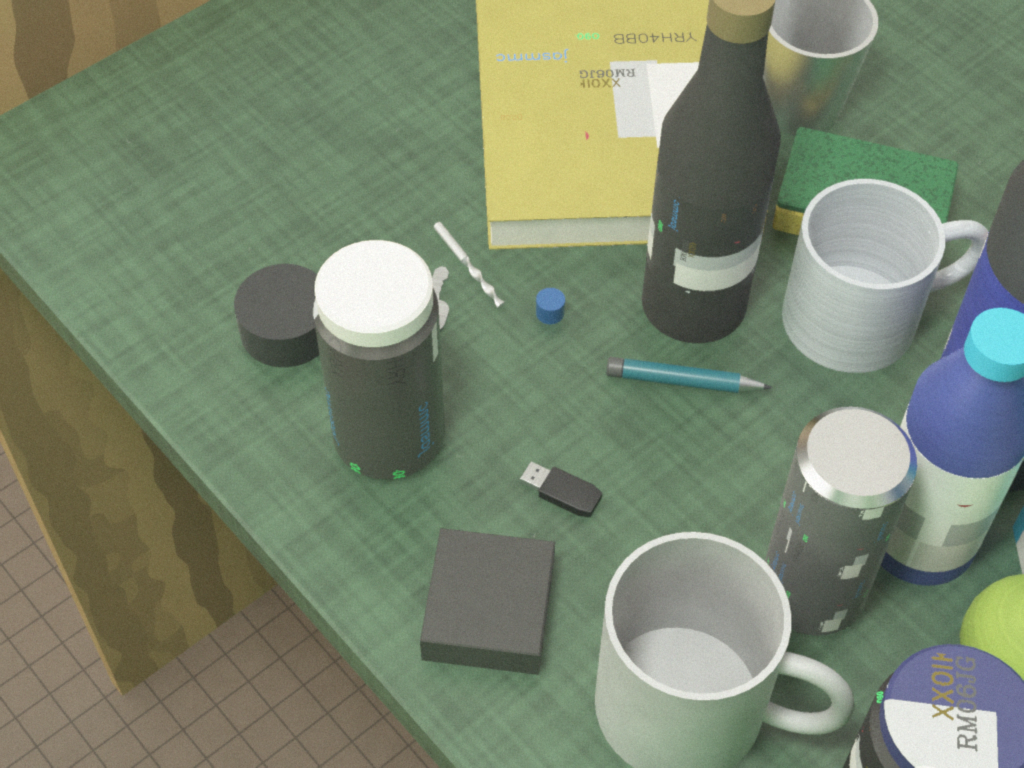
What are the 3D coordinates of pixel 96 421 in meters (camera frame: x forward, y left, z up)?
(1.405, 0.352, -0.032)

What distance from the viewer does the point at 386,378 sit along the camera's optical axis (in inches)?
31.23

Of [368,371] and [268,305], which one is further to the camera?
[268,305]

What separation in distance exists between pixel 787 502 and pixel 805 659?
73 mm

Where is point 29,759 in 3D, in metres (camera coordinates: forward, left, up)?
(1.713, 0.498, -0.388)

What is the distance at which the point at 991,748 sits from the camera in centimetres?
67.4

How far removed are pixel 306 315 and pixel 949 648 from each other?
0.390 meters

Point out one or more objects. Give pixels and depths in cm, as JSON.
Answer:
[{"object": "can", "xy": [839, 515], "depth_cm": 72.5}, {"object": "bottle", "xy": [713, 181], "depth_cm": 81.6}]

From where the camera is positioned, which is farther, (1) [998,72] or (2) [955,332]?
(1) [998,72]

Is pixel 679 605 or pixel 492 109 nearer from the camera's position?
pixel 679 605

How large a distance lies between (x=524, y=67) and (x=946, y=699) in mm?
490

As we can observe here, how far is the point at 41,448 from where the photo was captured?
4.520 feet

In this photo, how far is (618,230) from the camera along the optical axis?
3.145 feet

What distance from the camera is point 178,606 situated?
1.710 metres

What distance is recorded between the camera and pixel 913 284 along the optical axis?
857 mm

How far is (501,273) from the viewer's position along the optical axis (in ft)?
3.131

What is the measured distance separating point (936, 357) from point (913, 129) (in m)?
0.172

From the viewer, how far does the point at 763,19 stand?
0.751 metres
